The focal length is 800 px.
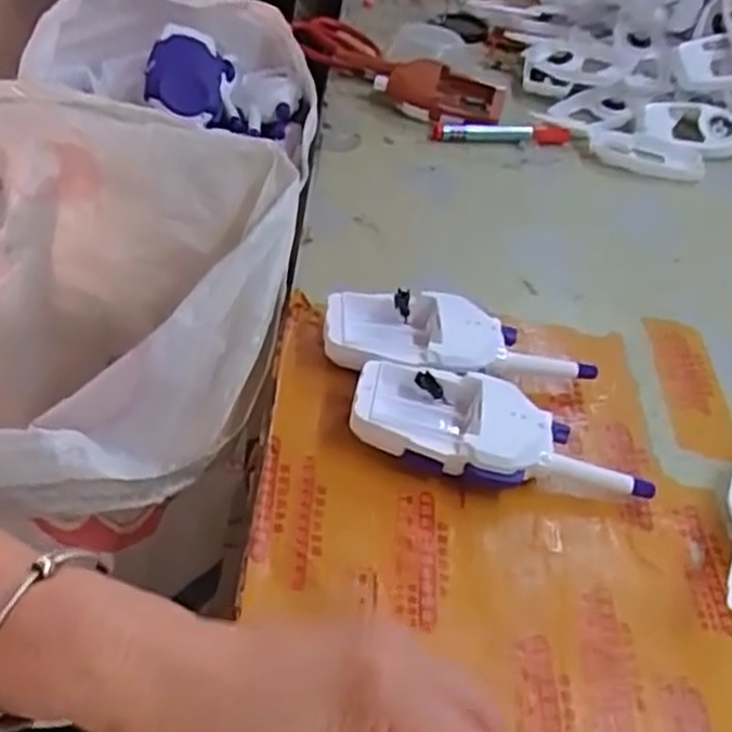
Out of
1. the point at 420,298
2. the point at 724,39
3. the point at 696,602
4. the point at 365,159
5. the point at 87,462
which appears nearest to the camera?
the point at 696,602

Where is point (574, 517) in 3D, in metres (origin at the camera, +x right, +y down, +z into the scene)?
(0.115, 0.083, 0.441)

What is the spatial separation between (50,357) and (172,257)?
0.158m

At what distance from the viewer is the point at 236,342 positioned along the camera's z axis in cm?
50.5

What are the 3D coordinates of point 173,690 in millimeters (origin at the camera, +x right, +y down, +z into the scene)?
(-58, 98, 245)

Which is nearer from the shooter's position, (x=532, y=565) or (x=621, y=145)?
(x=532, y=565)

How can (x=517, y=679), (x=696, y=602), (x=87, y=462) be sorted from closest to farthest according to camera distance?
(x=517, y=679), (x=696, y=602), (x=87, y=462)

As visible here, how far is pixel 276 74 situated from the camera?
0.761 meters

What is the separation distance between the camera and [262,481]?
16.49 inches

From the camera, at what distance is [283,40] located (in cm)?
76.0

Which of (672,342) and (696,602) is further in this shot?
(672,342)

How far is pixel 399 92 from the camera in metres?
0.767

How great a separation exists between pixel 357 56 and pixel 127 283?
351 mm

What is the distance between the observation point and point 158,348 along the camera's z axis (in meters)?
0.488

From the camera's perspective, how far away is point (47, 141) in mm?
560

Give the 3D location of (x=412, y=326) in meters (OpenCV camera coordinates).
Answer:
(0.029, -0.025, 0.509)

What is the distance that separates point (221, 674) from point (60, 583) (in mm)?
67

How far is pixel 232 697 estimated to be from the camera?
24.1cm

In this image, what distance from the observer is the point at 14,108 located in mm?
561

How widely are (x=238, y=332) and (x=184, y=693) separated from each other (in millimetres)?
288

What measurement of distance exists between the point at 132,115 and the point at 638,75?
0.516 m

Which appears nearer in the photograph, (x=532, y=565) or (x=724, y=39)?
(x=532, y=565)

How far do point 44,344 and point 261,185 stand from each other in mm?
238
